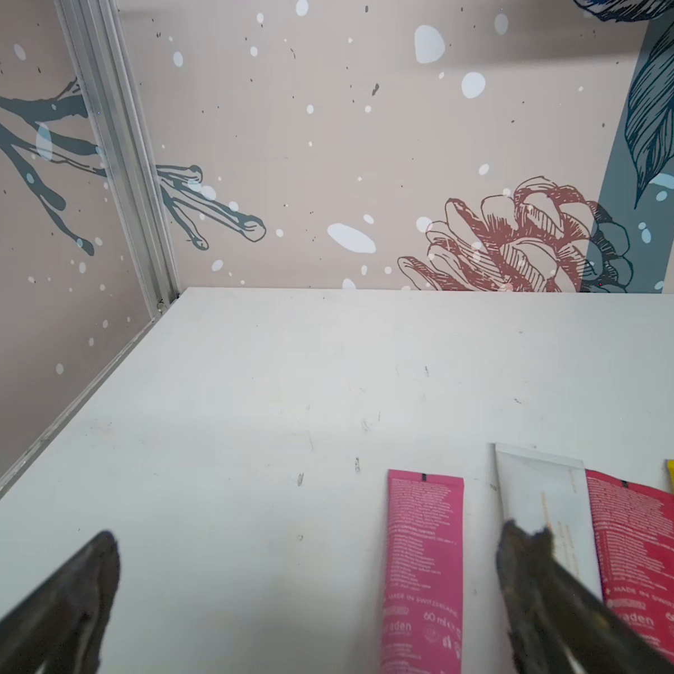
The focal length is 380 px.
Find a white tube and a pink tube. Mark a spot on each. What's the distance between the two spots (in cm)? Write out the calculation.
White tube: pixel (546, 496), depth ≈ 22.0 cm
Pink tube: pixel (423, 559), depth ≈ 19.3 cm
Gap across the image ≈ 8.3 cm
Depth gap = 22.0 - 19.3 = 2.7 cm
Straight-line distance = √(gap across the image² + depth gap²) = √(8.3² + 2.7²) = 8.7 cm
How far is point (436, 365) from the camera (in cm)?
34.5
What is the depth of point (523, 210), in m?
0.447
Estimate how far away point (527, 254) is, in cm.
46.7
